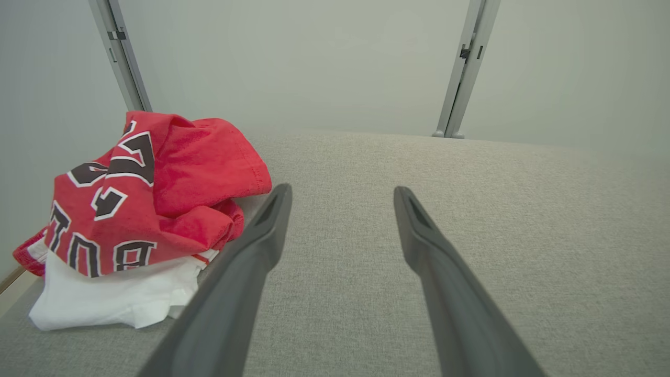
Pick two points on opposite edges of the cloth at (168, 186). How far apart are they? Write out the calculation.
Physical size ≈ 19.8 cm
Endpoints: (76, 270), (234, 127)
Size in pixels = √((234 − 76)² + (270 − 127)²) = 213 px
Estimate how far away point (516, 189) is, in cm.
34.1
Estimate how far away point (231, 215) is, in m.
0.263
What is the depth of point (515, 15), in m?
0.653
